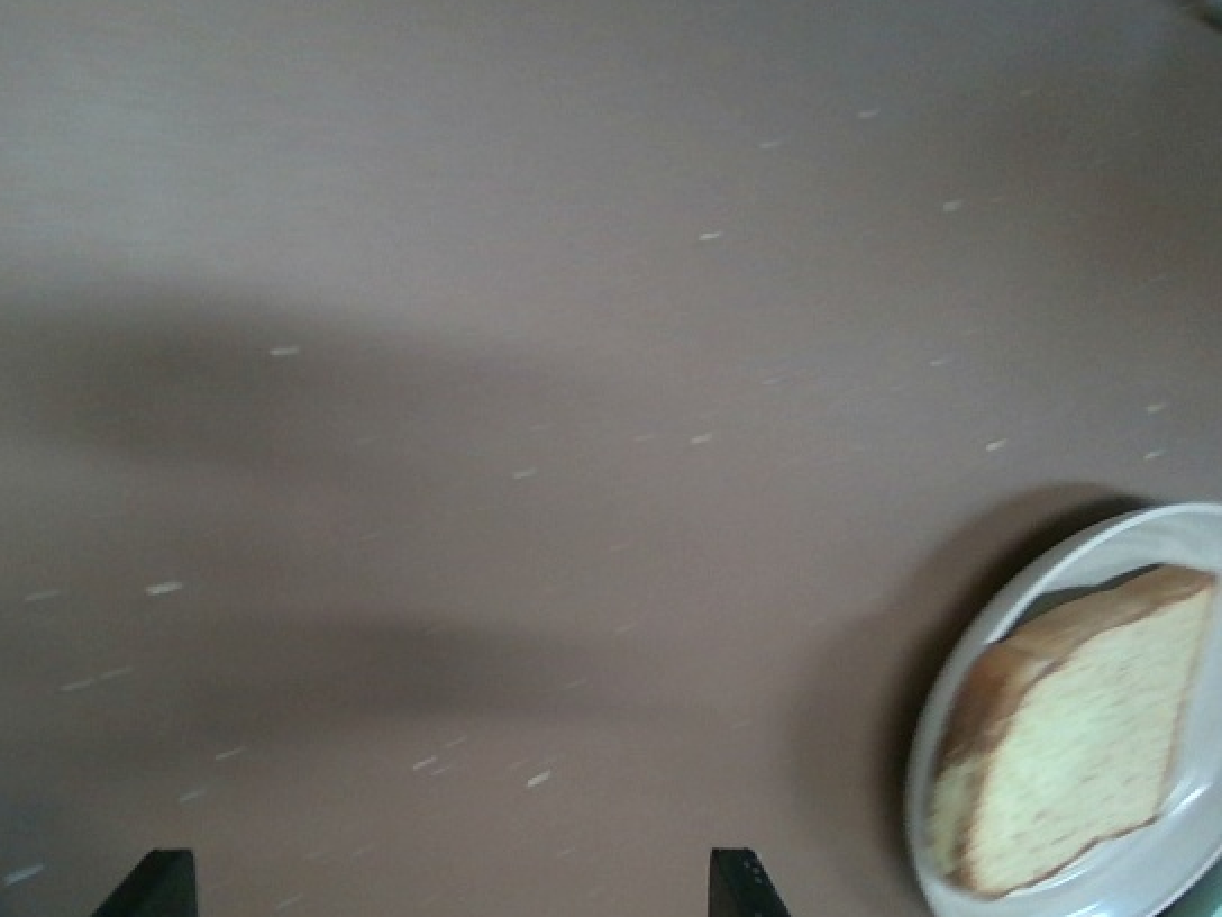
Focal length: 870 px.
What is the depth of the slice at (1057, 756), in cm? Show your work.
Real size ≈ 11.4 cm
Opposite edges: (1026, 884), (1098, 592)
Size in pixels = √((1098 − 1026)² + (884 − 592)²) = 301 px
Depth = focal length × real size ÷ size in pixels = 870 × 11.4 ÷ 301 = 33.0 cm
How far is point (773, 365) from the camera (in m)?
0.269
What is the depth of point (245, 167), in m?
0.208
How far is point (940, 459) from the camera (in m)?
0.300
